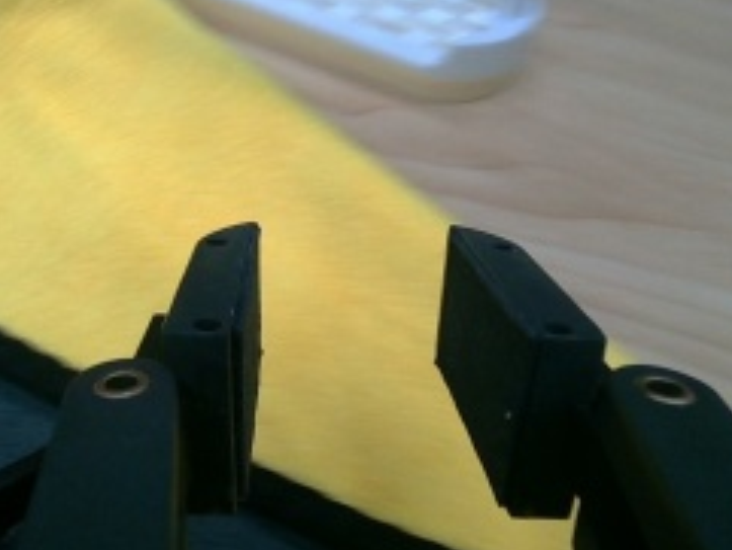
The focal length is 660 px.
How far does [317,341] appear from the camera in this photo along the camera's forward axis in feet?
0.584

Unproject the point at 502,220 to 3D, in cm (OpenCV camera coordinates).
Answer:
(4.3, -1.7, 21.4)

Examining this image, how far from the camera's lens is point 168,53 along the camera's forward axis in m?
0.230

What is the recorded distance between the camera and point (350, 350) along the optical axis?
0.177 metres

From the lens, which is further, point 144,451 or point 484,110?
point 484,110

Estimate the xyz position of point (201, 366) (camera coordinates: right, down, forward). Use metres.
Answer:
(-0.018, 0.010, 0.072)

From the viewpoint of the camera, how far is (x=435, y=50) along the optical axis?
237 millimetres

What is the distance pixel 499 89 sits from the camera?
0.254 m

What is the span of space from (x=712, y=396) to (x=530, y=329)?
1.9cm

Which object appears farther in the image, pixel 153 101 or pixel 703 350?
pixel 153 101

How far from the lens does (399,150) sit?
22.8 centimetres

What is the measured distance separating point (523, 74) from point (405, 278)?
117 millimetres

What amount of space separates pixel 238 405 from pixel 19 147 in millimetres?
173

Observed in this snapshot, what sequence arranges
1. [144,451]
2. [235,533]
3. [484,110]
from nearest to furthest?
[144,451], [235,533], [484,110]

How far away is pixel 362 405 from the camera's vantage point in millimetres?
169

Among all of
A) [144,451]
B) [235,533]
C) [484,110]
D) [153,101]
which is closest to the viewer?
[144,451]

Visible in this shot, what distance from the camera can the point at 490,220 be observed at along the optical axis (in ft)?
0.701

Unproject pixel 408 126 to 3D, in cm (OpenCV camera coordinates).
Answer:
(1.5, -5.3, 23.6)

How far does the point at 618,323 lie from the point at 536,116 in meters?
0.089

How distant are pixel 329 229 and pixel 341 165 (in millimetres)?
25

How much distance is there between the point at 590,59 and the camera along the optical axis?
273 millimetres

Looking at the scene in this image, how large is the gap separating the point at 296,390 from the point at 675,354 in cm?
10.5

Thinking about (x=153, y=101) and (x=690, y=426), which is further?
(x=153, y=101)
